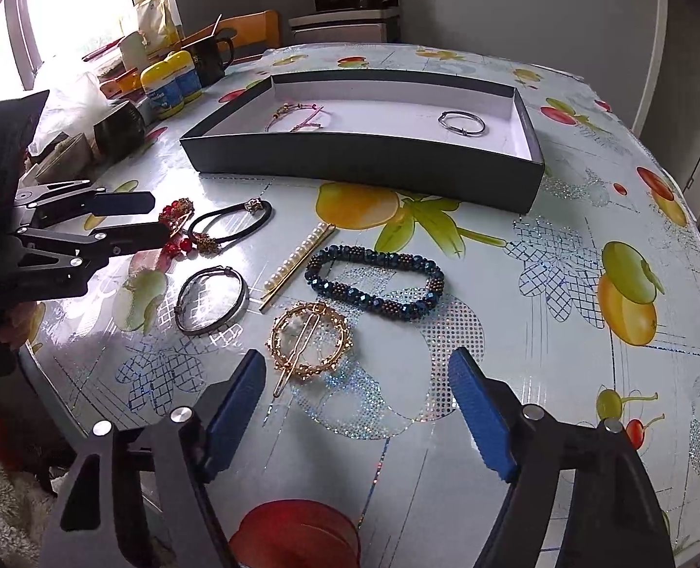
<question>Quick one: depth of the spot at x=538, y=277?</question>
<answer>about 14.5cm</answer>
<question>Depth of the spot at x=591, y=201 from the viewer?</question>
<answer>about 17.6cm</answer>
<question>Quick one: depth of the spot at x=310, y=205?</question>
<answer>about 19.8cm</answer>
<question>So how far is the spot at x=577, y=332 from the spot at x=538, y=277?</question>
<answer>about 3.9cm</answer>
<question>Using depth, how far is the spot at x=591, y=201 from the spot at x=407, y=466?</question>
<answer>about 23.2cm</answer>
<question>Please report the distance between the lens and the spot at x=407, y=466.</question>
<answer>about 10.2cm</answer>
<question>Is the spot at x=577, y=332 more than 20cm from where the picture was taken?</question>
<answer>no</answer>
<question>I'd like to know which is nearer the camera: the spot at x=577, y=367 or the spot at x=571, y=217.</question>
<answer>the spot at x=577, y=367</answer>
